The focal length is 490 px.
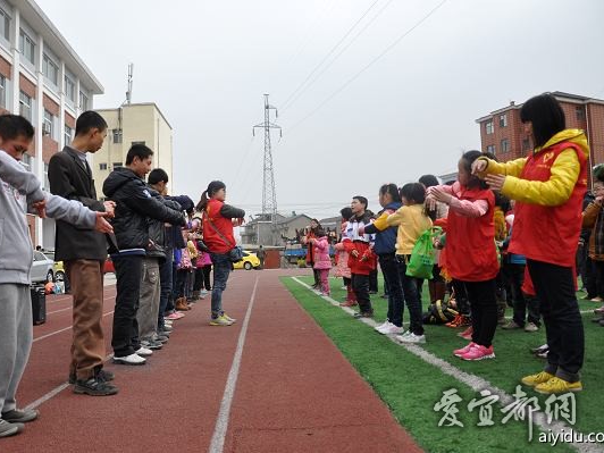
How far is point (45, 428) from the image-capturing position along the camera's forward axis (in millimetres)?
3083

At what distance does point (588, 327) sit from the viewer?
5.82 meters

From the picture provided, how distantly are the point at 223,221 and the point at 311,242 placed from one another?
603 cm

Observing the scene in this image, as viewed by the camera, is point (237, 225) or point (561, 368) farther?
point (237, 225)

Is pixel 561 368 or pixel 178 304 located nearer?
pixel 561 368

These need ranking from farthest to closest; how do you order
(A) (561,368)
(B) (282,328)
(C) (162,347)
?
(B) (282,328)
(C) (162,347)
(A) (561,368)

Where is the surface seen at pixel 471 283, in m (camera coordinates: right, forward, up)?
(1.60, 4.63, -0.54)

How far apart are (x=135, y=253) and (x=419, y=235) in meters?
3.20

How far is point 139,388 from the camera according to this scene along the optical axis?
3972mm

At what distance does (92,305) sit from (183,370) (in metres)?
1.19

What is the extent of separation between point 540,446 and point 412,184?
366 cm

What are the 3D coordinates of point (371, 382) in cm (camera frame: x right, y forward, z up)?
(57, 398, -127)

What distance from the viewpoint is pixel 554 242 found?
3.45 metres

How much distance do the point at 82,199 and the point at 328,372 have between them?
2.56 meters

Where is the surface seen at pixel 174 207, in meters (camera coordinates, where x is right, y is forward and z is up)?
(-1.51, 5.72, 0.23)

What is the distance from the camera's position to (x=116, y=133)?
51.6m

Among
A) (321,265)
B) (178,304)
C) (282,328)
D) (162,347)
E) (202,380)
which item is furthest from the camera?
(321,265)

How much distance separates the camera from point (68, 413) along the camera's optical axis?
3.36 metres

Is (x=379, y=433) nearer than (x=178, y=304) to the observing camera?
Yes

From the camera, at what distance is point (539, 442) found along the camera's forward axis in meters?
2.65

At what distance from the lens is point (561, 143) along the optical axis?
351 centimetres

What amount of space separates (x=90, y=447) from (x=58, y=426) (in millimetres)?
516

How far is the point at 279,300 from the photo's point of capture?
453 inches
